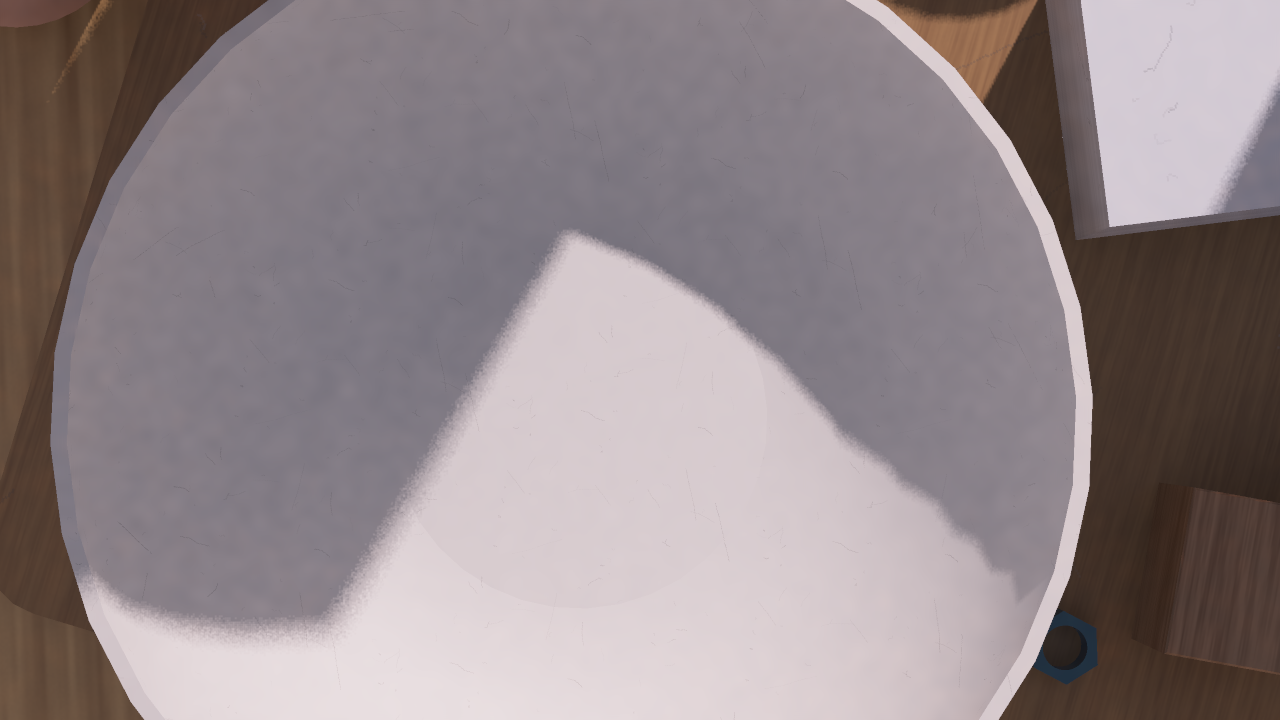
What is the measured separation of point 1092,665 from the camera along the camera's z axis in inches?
19.55

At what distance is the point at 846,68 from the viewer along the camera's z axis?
0.47m

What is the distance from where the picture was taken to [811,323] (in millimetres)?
499

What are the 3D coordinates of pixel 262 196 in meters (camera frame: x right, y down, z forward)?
(-0.074, -0.032, 0.484)

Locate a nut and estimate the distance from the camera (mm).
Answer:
(1084, 656), 498 mm

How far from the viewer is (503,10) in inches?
18.84

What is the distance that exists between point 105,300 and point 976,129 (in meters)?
0.16

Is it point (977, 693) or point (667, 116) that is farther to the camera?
point (667, 116)

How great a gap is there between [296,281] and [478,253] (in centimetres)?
3.7

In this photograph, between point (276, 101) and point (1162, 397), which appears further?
point (1162, 397)

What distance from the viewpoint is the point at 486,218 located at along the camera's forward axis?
1.641ft

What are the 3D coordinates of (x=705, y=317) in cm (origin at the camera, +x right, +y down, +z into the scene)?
(1.3, -0.9, 50.1)

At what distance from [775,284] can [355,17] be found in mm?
100

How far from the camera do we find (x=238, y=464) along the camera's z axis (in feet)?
1.60

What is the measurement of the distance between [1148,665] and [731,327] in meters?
0.11

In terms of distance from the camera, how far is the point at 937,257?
1.581 ft

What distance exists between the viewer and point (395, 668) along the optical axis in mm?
492
